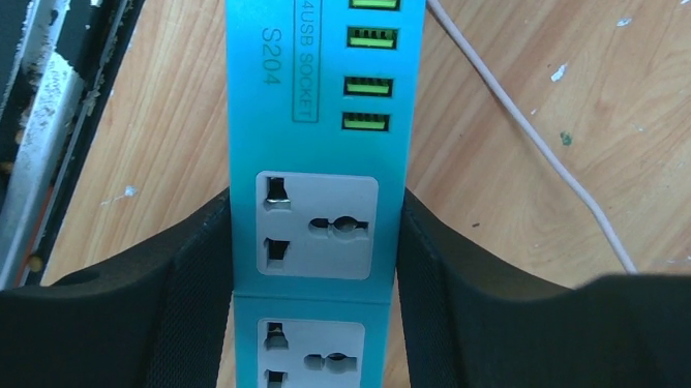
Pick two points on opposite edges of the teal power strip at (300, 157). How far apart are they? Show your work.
Actual size ≈ 4.7 cm
Endpoints: (230, 157), (408, 157)
Size in pixels = 408 - 230 = 178 px
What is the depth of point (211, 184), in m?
0.169
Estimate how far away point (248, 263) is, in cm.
12.8
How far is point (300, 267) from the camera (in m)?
0.128
